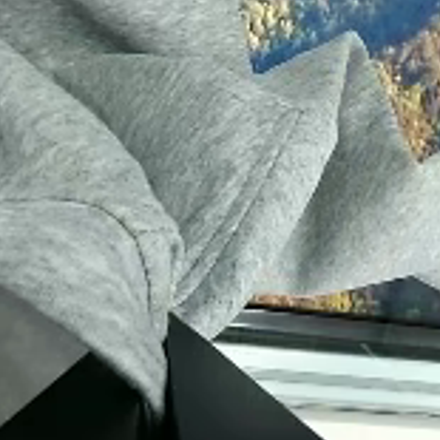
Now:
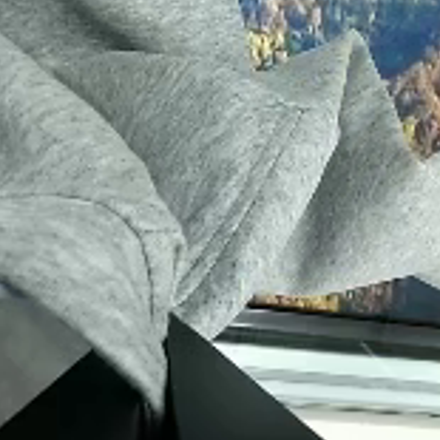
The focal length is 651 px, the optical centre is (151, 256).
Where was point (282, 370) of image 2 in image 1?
[279, 370]
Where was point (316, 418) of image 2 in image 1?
[313, 418]
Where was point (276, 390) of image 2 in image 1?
[275, 390]
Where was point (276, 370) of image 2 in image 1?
[274, 370]
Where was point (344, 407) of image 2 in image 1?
[341, 407]
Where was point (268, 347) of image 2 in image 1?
[265, 347]
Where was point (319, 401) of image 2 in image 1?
[316, 401]
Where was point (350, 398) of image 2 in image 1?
[348, 398]
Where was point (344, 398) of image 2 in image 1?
[342, 398]
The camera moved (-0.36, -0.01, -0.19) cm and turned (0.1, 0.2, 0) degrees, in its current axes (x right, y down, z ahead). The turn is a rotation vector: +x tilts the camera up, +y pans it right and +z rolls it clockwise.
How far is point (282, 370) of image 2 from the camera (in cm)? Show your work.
Same point in image 1: (279, 370)
Lens distortion: small
Without the rotation = (279, 370) rotated by (-0.1, -0.2, 0) degrees = (277, 371)
Shift in x = 277 - 282 = -5 px, too small to triangulate
Estimated depth ≈ 39.6 cm
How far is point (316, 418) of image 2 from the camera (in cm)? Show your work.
Same point in image 1: (313, 418)
Lens distortion: small
Without the rotation = (313, 418) rotated by (-0.1, -0.2, 0) degrees = (311, 419)
Shift in x = 311 - 316 = -5 px, too small to triangulate
Estimated depth ≈ 40.7 cm
